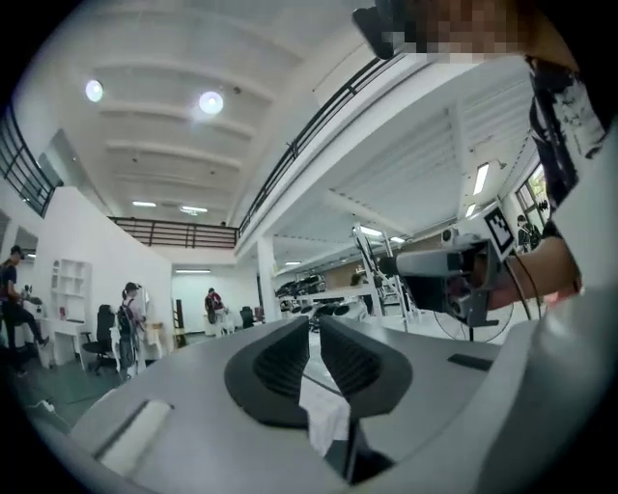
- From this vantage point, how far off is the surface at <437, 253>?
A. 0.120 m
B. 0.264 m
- A.
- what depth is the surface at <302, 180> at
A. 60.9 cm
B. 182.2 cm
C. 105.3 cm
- B.
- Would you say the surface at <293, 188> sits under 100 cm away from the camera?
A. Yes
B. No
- B.
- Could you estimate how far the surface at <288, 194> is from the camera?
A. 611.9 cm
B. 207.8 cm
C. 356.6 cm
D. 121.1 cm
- B.
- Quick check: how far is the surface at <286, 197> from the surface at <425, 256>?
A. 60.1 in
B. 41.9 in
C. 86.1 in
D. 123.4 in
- C.
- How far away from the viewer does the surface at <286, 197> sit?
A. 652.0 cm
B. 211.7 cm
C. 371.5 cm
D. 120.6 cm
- B.
